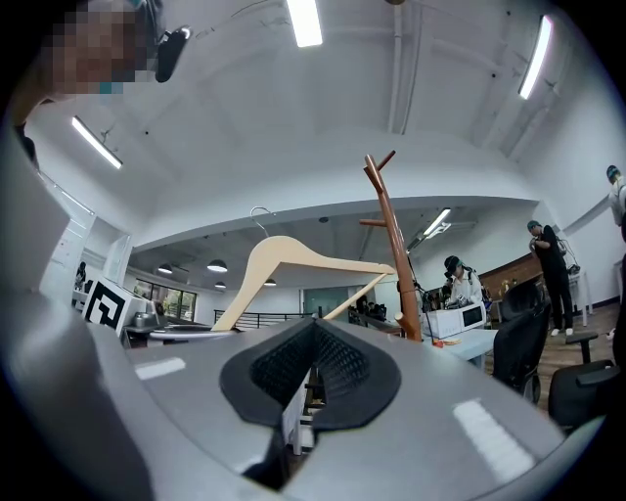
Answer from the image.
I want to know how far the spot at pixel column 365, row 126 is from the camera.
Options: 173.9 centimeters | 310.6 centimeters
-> 173.9 centimeters
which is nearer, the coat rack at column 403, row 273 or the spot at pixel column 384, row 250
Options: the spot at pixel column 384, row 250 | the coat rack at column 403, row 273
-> the coat rack at column 403, row 273
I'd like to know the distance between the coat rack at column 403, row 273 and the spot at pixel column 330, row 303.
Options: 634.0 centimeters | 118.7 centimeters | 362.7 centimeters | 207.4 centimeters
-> 634.0 centimeters
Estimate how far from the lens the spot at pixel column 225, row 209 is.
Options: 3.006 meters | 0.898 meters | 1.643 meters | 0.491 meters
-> 1.643 meters
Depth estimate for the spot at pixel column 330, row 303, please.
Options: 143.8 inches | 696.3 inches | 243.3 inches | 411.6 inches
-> 243.3 inches
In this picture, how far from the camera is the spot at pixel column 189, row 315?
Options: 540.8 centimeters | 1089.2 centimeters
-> 540.8 centimeters
